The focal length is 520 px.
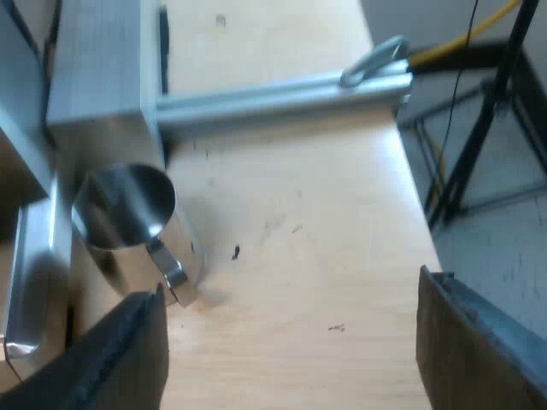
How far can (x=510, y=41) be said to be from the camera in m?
0.824

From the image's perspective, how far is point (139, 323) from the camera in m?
0.097

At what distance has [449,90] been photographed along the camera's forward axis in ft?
4.988

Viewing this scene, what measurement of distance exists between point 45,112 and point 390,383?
1.113 feet

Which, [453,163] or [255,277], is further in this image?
[453,163]

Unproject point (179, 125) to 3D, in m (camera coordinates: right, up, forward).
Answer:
(-0.096, 0.083, 0.490)

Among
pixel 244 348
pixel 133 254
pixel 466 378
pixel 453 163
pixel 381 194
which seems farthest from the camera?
pixel 453 163

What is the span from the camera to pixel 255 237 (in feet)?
1.464

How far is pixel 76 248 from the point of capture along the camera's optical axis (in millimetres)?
453

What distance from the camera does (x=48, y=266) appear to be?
38.2 centimetres

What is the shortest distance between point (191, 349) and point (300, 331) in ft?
0.272

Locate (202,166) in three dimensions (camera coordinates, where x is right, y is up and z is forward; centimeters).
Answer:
(-7.5, 4.5, 49.2)

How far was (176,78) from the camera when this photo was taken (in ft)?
1.846

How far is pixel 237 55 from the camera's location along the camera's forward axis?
0.575 meters

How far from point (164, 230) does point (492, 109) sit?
0.763 meters

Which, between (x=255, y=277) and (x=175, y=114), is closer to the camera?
(x=255, y=277)

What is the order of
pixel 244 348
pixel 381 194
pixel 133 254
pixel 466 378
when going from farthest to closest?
1. pixel 381 194
2. pixel 244 348
3. pixel 133 254
4. pixel 466 378

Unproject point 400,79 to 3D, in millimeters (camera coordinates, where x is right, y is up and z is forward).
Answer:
(112, 127, 493)

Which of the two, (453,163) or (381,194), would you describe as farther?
(453,163)

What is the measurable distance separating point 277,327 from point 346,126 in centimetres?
21.4

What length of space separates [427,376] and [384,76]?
0.424 metres

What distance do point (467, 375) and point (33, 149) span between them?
1.249 ft

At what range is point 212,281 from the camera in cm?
42.6
